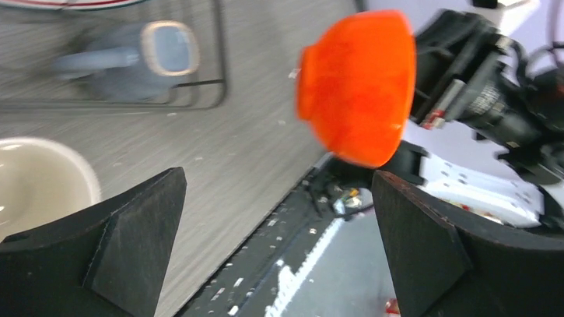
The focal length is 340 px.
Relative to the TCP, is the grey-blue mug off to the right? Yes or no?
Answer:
no
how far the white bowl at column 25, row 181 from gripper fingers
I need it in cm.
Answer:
The distance from the fingertips to the white bowl at column 25, row 181 is 24.2 cm.
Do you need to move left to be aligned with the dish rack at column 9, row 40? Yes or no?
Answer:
yes
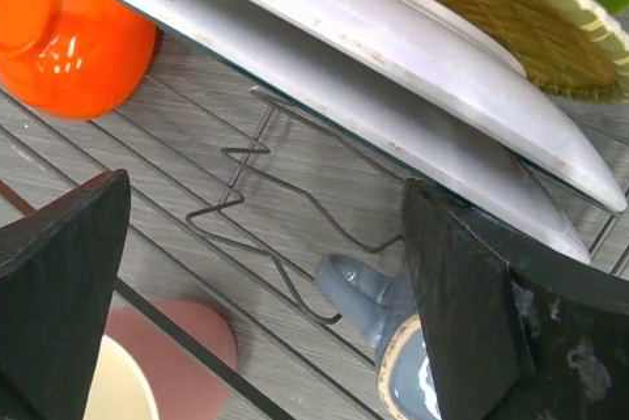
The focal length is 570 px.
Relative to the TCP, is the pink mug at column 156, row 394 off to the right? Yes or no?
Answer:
no
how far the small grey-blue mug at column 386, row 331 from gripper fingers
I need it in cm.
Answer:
The distance from the fingertips to the small grey-blue mug at column 386, row 331 is 9.7 cm.
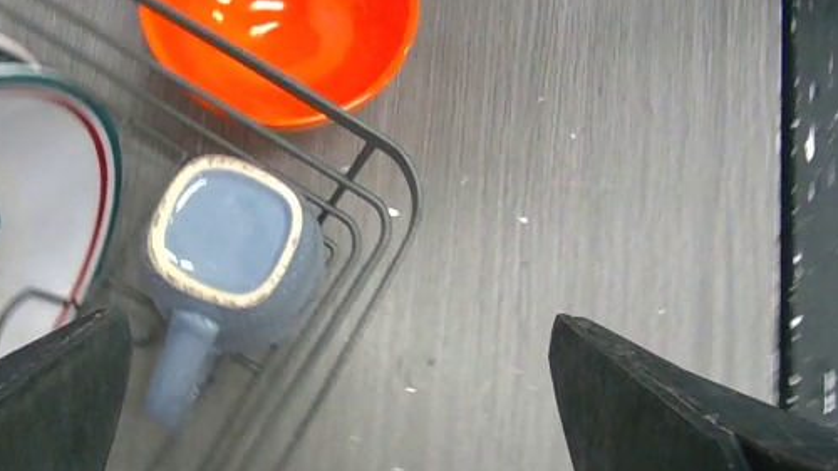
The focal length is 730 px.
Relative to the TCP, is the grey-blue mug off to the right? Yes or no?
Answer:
no
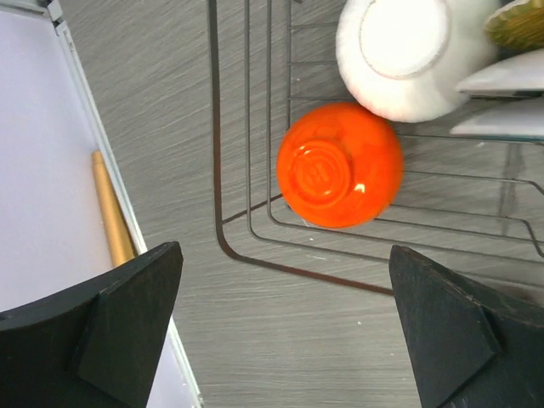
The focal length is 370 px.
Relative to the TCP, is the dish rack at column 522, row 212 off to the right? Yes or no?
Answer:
yes
